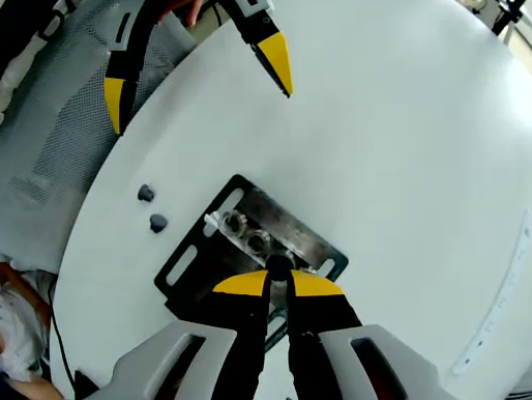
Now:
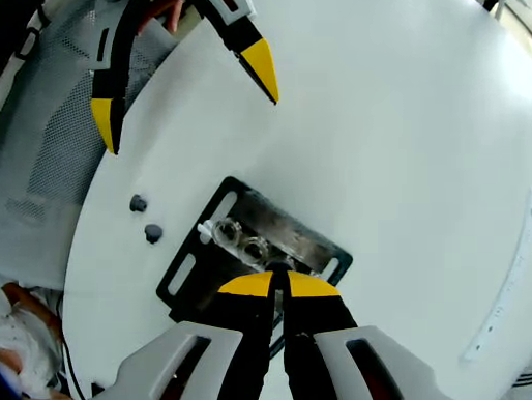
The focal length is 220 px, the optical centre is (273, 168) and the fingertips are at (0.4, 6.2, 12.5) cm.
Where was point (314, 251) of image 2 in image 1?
[313, 248]
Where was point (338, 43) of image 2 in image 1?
[350, 52]
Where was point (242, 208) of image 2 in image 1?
[248, 203]
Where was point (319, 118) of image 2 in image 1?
[325, 122]
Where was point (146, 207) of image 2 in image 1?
[153, 197]
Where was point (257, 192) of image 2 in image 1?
[262, 190]
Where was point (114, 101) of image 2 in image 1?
[126, 82]
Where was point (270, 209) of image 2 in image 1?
[274, 206]
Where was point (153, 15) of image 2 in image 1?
[174, 7]
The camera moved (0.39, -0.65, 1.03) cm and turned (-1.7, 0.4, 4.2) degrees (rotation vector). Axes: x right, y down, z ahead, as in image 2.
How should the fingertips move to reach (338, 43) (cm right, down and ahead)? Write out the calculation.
Match in image 1: (350, 52)
Lens distortion: too large to triangulate
Depth ≈ 22.5 cm
Right of the camera ≈ 7.9 cm
Down from the camera ≈ -15.0 cm
From the fingertips = (right, down, depth) − fingertips = (7.9, -15.0, 22.5) − (0.4, 6.2, 12.5) = (7.5, -21.2, 10.0) cm
If I closed now, would that point be between the fingertips? no
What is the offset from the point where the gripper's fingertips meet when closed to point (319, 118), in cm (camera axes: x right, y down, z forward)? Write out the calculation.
Match in image 1: (325, 122)
Lens distortion: small
Without the rotation = (325, 122) rotated by (1.7, -0.4, -4.2) degrees = (320, 112)
Shift in y = 112 − 118 = -6 px, too small to triangulate
Depth ≈ 20.8 cm
Right of the camera ≈ 4.5 cm
Down from the camera ≈ -4.8 cm
From the fingertips = (right, down, depth) − fingertips = (4.5, -4.8, 20.8) − (0.4, 6.2, 12.5) = (4.1, -11.0, 8.3) cm
If I closed now, would that point be between the fingertips? no
